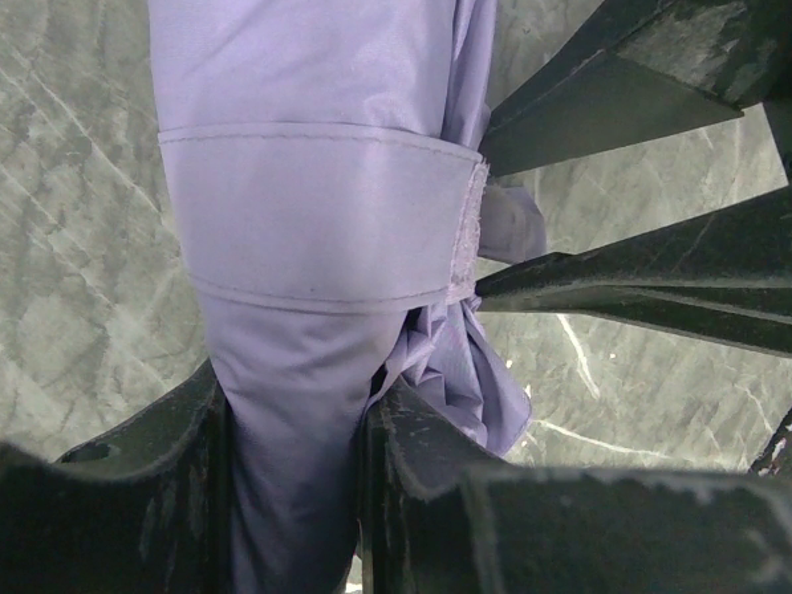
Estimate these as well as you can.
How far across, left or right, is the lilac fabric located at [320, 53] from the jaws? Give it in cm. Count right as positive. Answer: +0.4
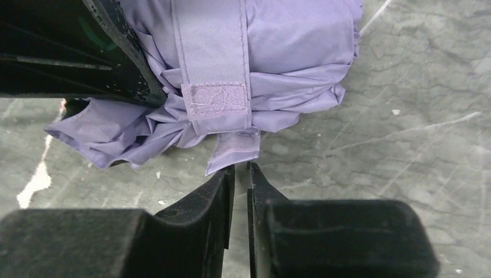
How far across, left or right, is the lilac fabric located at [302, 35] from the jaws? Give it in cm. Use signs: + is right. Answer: +2.8
